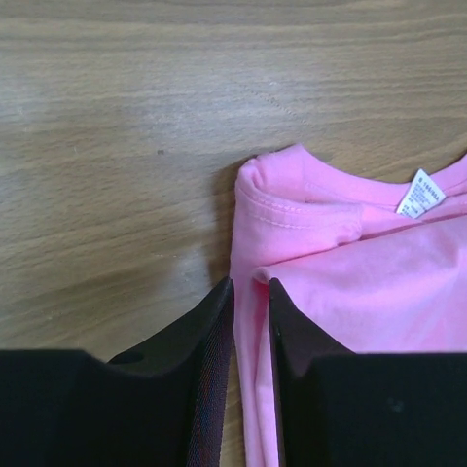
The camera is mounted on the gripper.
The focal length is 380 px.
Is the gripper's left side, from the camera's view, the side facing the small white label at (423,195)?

No

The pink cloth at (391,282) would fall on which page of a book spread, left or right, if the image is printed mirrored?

Left

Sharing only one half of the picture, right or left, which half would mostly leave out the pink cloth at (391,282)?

Left

